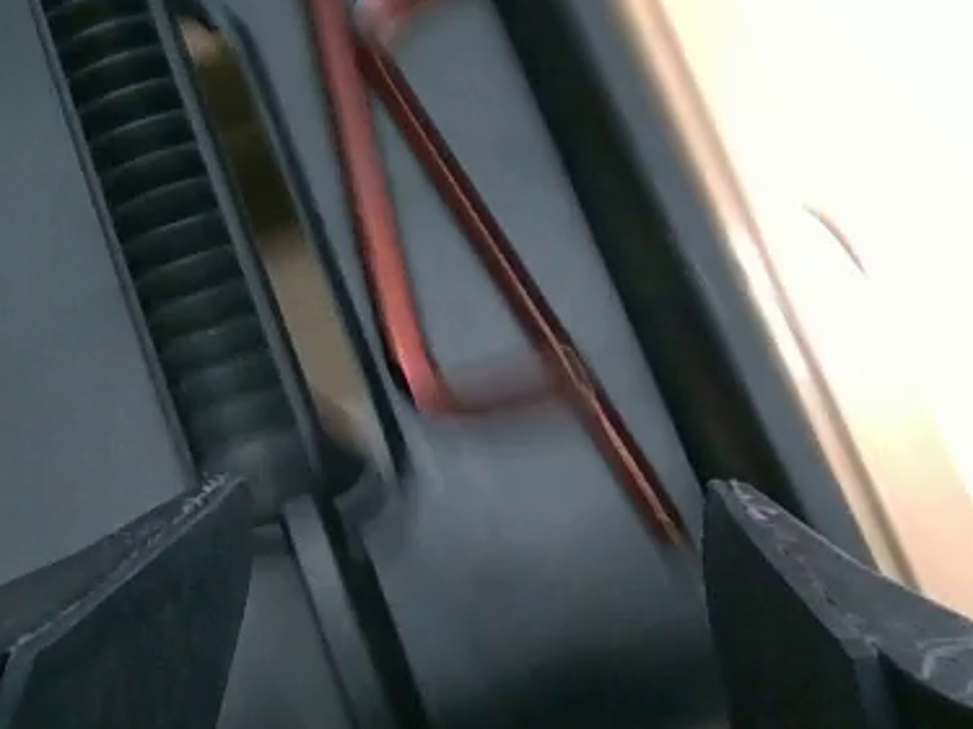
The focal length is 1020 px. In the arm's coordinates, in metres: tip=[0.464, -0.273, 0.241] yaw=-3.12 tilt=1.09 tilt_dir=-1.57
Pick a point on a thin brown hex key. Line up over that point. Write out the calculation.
Thin brown hex key: pixel (348, 55)
Where the gripper would land: (479, 540)
Gap right in the image ~ -0.033 m
Gap up in the image ~ 0.121 m
Image right, in the arm's axes = (cos(yaw), sin(yaw)) = (cos(-3.12), sin(-3.12)) = (-1.000, -0.022)
Image up, in the arm's axes = (-sin(yaw), cos(yaw)) = (0.022, -1.000)
Move = gap right * image right + gap up * image up = -0.033 * (-1.000, -0.022) + 0.121 * (0.022, -1.000) = (0.036, -0.120) m
New position = tip + move = (0.464, -0.273) + (0.036, -0.120) = (0.500, -0.393) m
Length of the move = sqrt(0.036**2 + (-0.120)**2) = 0.125 m
Lined up before the move (within 0.02 m)? 0.125 >= 0.02, so no
